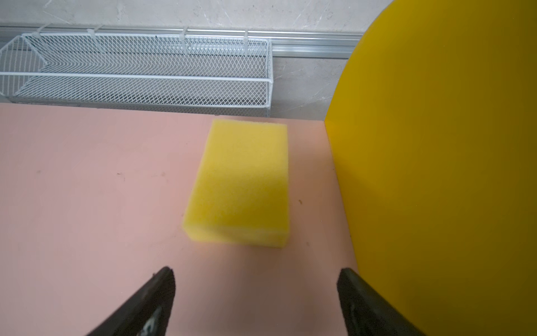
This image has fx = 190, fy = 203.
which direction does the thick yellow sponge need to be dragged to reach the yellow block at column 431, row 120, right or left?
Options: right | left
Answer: right
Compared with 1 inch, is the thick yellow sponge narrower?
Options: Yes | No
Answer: No
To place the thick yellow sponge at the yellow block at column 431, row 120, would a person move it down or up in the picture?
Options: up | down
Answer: up
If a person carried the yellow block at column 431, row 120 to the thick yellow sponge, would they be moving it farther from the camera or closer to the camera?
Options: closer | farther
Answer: farther
